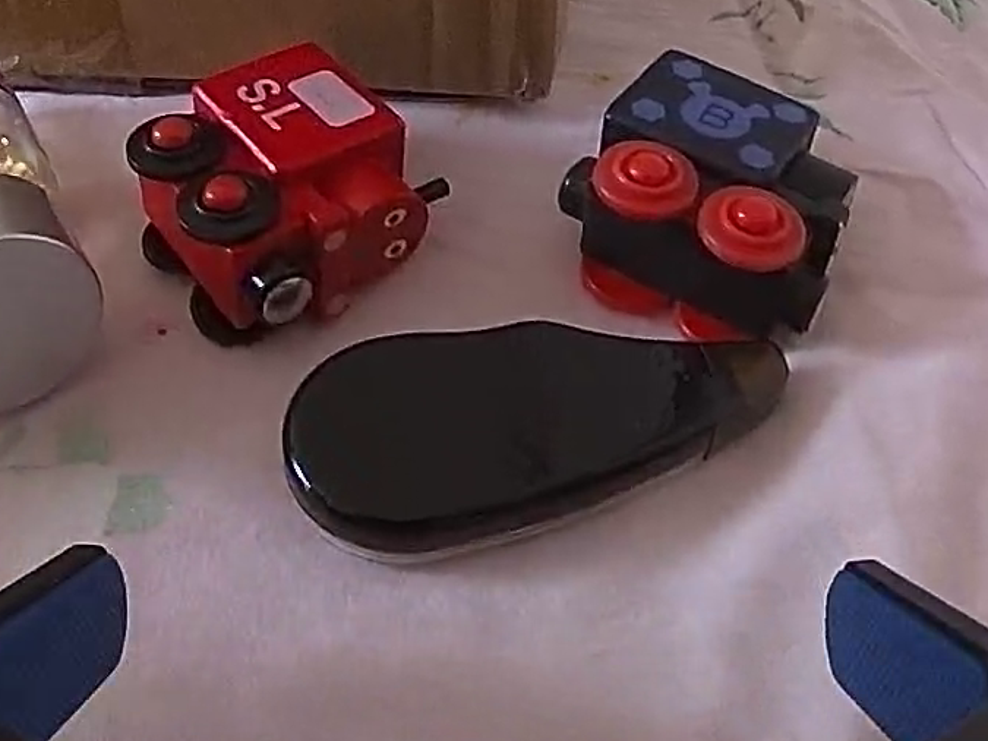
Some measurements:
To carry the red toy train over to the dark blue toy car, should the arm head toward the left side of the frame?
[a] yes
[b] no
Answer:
[b]
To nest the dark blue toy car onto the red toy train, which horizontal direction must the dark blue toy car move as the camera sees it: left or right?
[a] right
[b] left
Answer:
[b]
